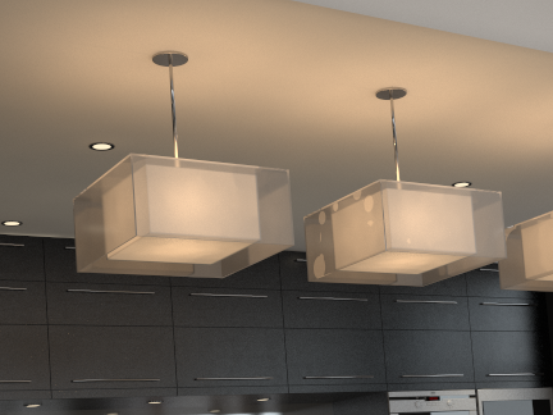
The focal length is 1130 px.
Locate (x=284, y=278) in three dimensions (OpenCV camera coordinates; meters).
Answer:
(0.05, 0.43, 6.96)

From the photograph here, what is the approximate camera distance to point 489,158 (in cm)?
535

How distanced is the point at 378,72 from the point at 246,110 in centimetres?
60

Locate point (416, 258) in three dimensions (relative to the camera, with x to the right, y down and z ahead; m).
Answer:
(0.52, 0.18, 4.20)

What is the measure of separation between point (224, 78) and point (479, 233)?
1.07m

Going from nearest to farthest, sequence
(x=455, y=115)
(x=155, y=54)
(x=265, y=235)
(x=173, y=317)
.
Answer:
(x=265, y=235) < (x=155, y=54) < (x=455, y=115) < (x=173, y=317)

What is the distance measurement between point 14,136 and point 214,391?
234 centimetres

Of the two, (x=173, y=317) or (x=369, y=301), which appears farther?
(x=369, y=301)

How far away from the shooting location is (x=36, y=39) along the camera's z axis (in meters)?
3.82

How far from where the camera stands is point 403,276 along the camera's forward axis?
4580 mm

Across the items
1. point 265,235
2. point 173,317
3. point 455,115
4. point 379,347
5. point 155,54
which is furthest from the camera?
point 379,347

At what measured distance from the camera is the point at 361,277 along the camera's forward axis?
4.48 m

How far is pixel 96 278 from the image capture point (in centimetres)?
639

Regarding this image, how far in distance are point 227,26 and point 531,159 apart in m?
2.15

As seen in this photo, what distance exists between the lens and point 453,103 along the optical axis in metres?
4.59

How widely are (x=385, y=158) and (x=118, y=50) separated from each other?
170 centimetres

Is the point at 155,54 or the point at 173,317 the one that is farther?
the point at 173,317

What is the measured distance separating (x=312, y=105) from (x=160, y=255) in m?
1.00

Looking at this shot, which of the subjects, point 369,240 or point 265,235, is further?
point 369,240

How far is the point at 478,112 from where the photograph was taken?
15.4 feet

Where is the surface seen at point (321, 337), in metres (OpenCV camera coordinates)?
(0.28, 0.80, 6.97)

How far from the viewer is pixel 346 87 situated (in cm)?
437

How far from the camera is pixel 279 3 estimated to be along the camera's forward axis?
3636 millimetres
